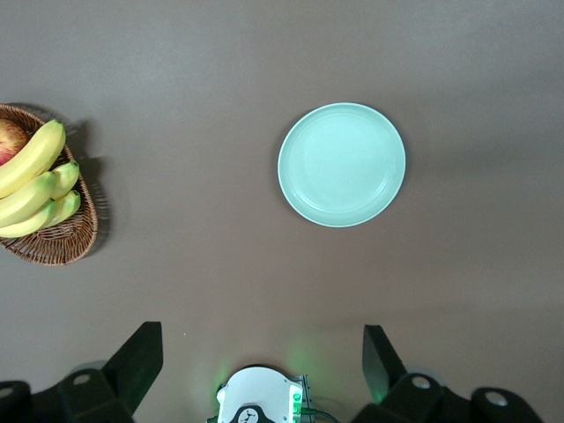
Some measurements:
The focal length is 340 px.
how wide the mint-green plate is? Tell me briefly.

19.6 cm

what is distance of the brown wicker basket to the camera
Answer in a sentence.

The depth is 61.9 cm.

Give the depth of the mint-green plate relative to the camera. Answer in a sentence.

I'd estimate 54.9 cm.

